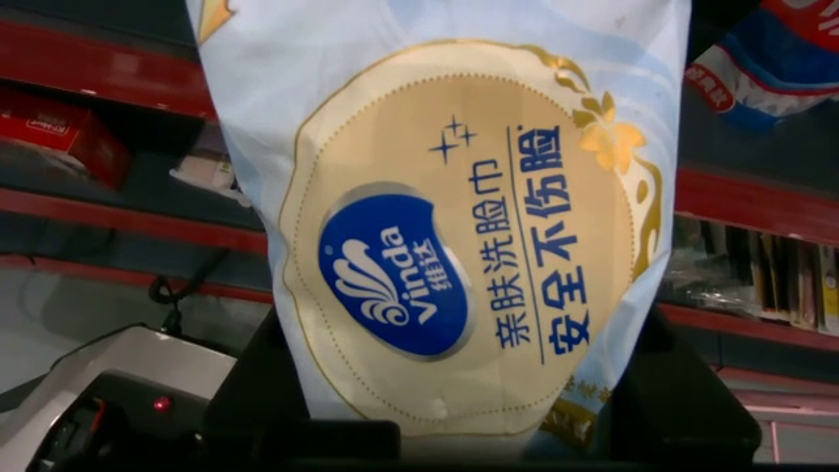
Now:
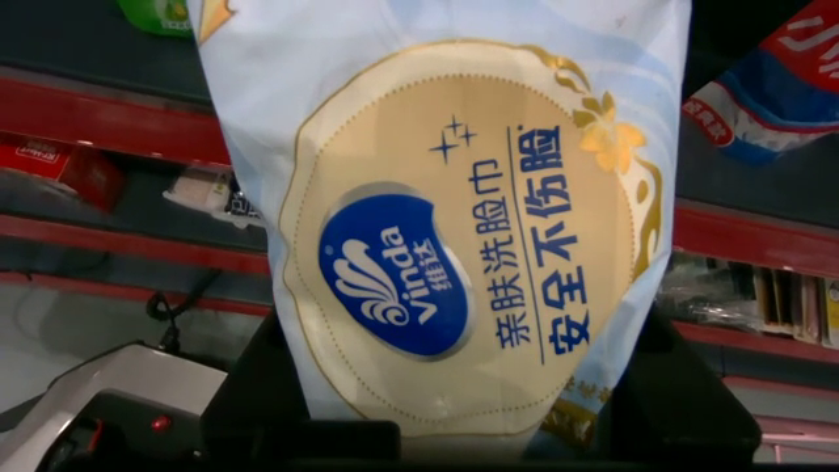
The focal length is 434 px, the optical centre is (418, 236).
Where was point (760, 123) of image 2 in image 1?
[761, 86]
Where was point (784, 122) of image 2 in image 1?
[785, 84]
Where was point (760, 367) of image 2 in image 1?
[757, 359]
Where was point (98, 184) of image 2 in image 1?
[106, 159]
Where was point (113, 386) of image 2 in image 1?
[115, 366]
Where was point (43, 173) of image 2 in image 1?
[53, 146]
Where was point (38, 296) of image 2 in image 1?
[41, 280]
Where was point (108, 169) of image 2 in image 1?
[115, 146]
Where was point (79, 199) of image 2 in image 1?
[86, 175]
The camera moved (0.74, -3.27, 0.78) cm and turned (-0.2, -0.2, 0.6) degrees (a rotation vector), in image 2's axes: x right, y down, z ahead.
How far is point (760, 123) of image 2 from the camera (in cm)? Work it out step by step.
Same point in image 1: (761, 86)
Lens distortion: small
Corrected for the turn = (761, 86) rotated by (0.2, 0.2, -0.6) degrees = (762, 80)
Parallax in y = 80 - 123 = -43 px
Pixels from centre = 80 - 236 = -156 px
Depth = (focal length * move down - pixels from centre * move ahead) / parallax = (434 * (-3.27) - (-156) * 0.78) / (-43) = (-1419.18 - (-121.68)) / (-43) = -1297.5 / (-43) = 30.2 cm
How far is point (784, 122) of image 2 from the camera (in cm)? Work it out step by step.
Same point in image 1: (785, 84)
Lens distortion: small
Corrected for the turn = (785, 84) rotated by (0.2, 0.2, -0.6) degrees = (786, 78)
Parallax in y = 78 - 122 = -44 px
Pixels from centre = 78 - 236 = -158 px
Depth = (focal length * move down - pixels from centre * move ahead) / parallax = (434 * (-3.27) - (-158) * 0.78) / (-44) = (-1419.18 - (-123.24)) / (-44) = -1295.94 / (-44) = 29.5 cm
